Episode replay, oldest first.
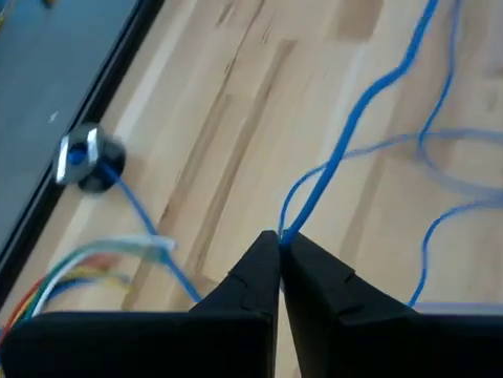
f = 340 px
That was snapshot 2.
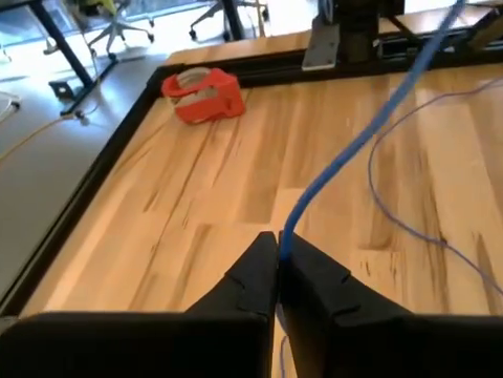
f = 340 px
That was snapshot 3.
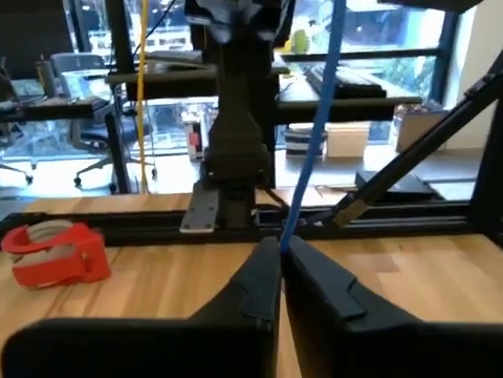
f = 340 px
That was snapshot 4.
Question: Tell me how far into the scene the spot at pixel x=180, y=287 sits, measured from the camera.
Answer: About 41.8 cm

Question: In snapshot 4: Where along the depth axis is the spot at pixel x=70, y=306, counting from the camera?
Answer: About 39.3 cm

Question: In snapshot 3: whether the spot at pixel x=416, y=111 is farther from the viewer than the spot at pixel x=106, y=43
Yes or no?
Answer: No

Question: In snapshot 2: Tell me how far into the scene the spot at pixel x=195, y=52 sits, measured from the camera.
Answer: About 39.0 cm

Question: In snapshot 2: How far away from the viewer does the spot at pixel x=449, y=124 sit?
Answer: About 26.7 cm

